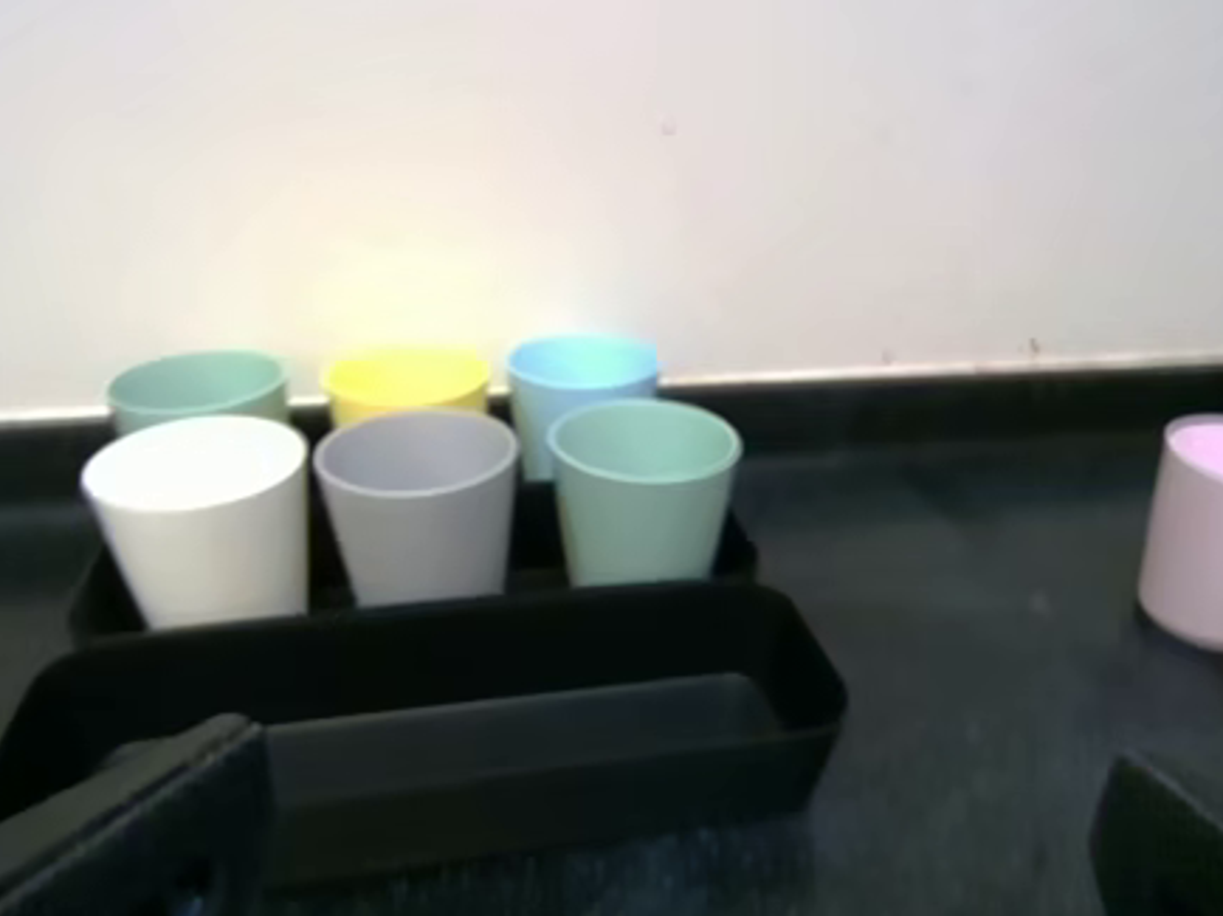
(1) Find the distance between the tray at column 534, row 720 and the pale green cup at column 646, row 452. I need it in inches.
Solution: 4.7 in
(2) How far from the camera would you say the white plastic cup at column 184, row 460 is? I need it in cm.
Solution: 34.2 cm
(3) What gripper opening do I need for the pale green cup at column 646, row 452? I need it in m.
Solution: 0.065 m
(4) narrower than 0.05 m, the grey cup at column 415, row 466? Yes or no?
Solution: No
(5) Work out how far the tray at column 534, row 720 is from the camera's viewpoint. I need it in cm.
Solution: 34.2 cm
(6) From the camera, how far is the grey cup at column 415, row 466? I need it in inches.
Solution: 14.1 in
